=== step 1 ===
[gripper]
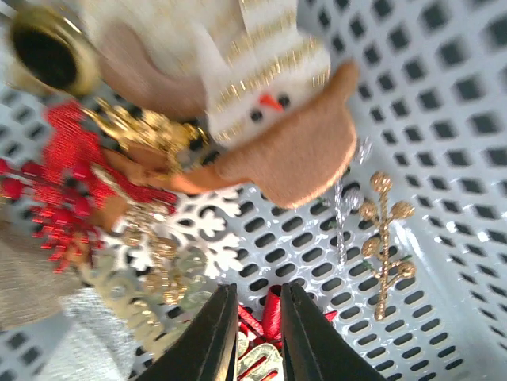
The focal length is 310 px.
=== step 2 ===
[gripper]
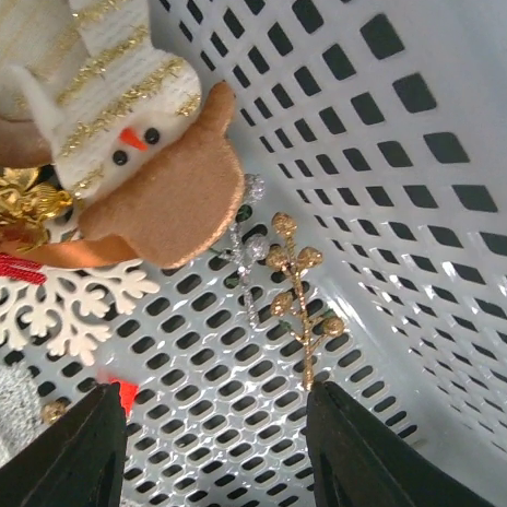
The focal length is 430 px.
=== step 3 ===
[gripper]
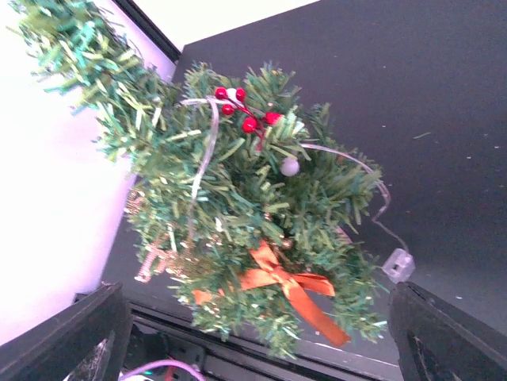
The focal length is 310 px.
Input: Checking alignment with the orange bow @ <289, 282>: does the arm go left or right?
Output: right
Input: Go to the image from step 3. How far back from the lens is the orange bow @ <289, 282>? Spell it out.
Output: twenty-one centimetres
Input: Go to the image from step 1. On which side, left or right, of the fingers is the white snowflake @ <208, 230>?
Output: left
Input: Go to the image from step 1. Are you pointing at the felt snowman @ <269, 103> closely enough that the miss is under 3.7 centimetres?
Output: no
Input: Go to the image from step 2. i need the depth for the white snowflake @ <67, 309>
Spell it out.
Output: seventeen centimetres
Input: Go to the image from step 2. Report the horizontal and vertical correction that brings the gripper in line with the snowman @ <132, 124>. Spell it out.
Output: three centimetres left, five centimetres up
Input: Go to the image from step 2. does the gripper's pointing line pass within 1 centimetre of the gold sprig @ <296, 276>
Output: no
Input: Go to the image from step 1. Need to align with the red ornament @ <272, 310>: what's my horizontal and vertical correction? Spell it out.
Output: one centimetre right, five centimetres down
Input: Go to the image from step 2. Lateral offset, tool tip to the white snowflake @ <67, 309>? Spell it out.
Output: six centimetres left
